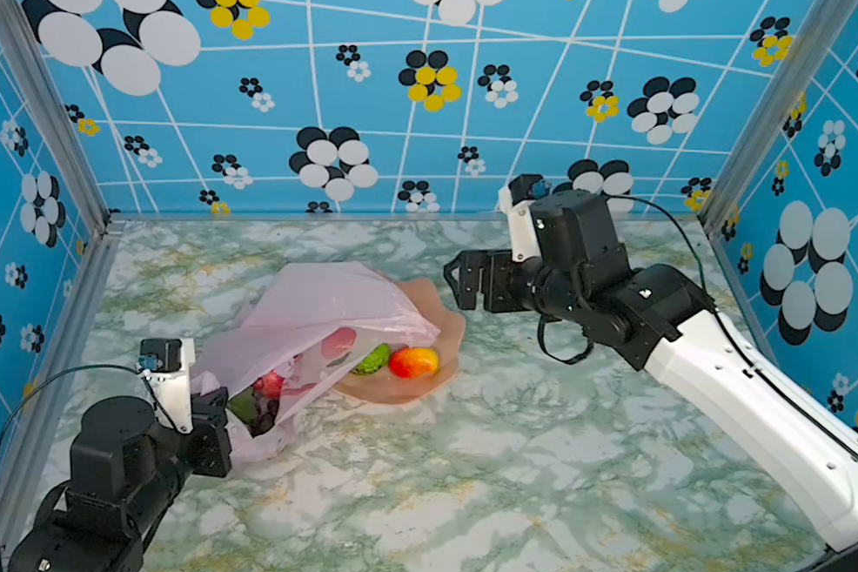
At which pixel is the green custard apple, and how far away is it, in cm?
(378, 357), 96.4 cm
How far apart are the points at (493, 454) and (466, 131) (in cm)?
55.4
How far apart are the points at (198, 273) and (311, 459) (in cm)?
41.3
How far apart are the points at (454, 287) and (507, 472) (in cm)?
33.9
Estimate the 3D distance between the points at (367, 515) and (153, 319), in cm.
49.1
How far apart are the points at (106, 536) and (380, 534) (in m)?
0.449
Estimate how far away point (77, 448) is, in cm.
49.5
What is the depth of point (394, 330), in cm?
82.2
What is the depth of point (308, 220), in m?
1.243
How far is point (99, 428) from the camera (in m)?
0.511
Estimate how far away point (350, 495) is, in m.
0.895
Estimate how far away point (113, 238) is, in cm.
123.9
